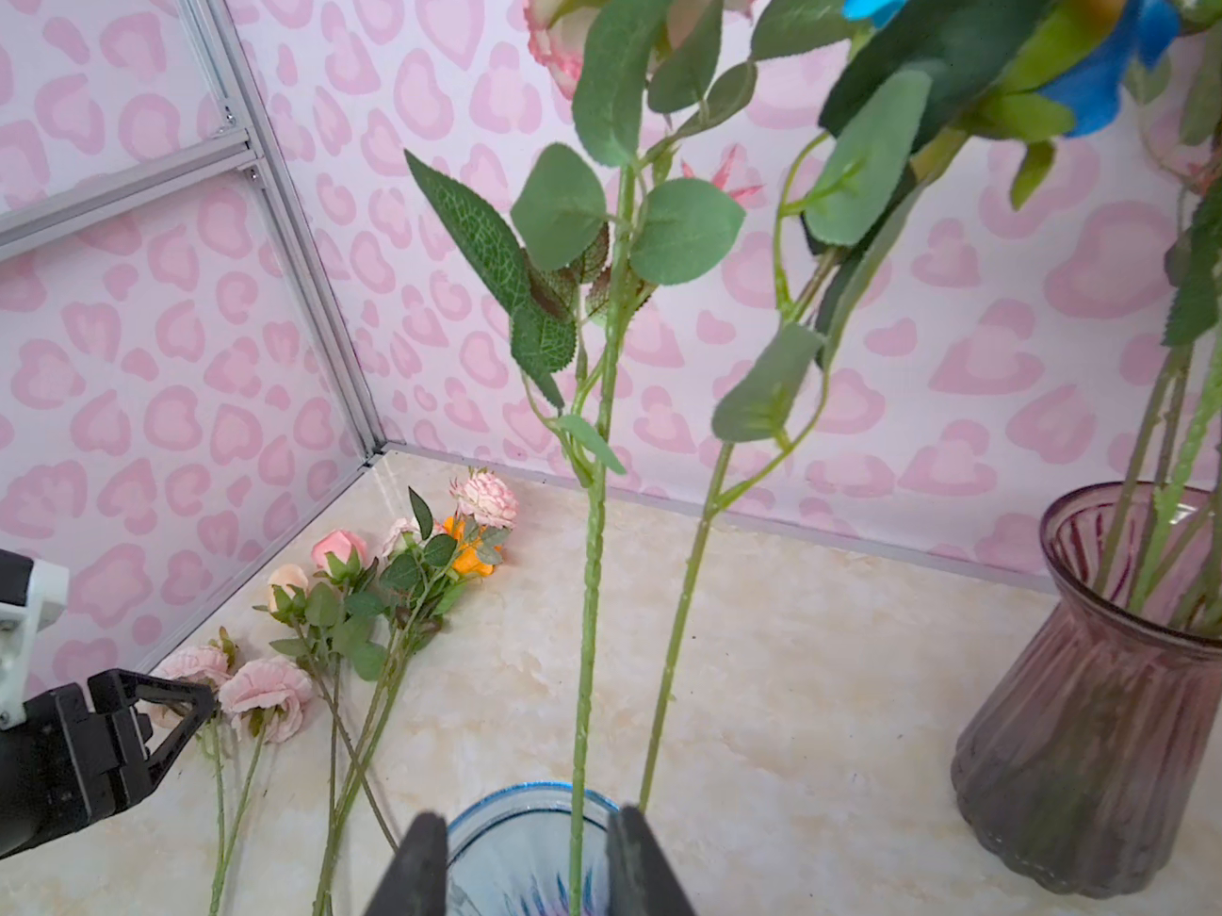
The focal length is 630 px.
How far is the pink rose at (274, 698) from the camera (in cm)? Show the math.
Actual span ≈ 7.3 cm
Edge pixels: (236, 672), (304, 719)
Span in pixels = √((304 - 236)² + (719 - 672)²) = 83 px
Depth = focal length × actual span / span in pixels = 630 × 7.3 / 83 = 55.4 cm
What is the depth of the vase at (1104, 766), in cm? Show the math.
Actual span ≈ 20.6 cm
Edge pixels: (1048, 889), (1209, 540)
Span in pixels = √((1209 - 1048)² + (889 - 540)²) = 384 px
Depth = focal length × actual span / span in pixels = 630 × 20.6 / 384 = 33.8 cm
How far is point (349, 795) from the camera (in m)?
0.51
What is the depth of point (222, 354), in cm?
76.7
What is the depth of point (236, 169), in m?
0.73
